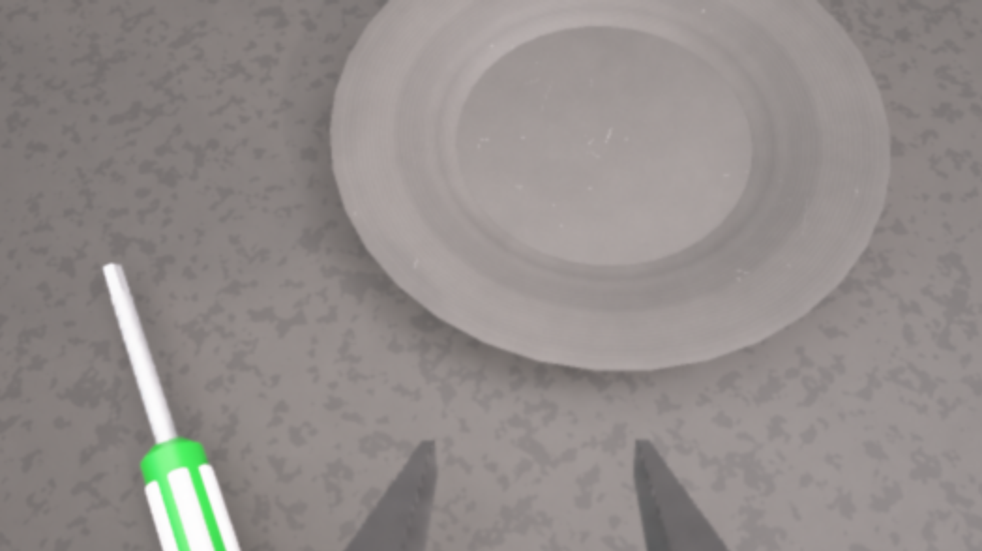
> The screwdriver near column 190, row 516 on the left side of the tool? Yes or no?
Yes.
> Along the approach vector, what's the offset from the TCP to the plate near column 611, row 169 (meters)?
Approx. 0.102 m.
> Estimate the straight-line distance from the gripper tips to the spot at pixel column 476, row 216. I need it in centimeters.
Approx. 9.1 cm.
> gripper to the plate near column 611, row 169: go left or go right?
Right.
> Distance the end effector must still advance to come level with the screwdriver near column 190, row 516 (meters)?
Approx. 0.015 m.
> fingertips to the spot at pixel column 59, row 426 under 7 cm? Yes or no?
No.
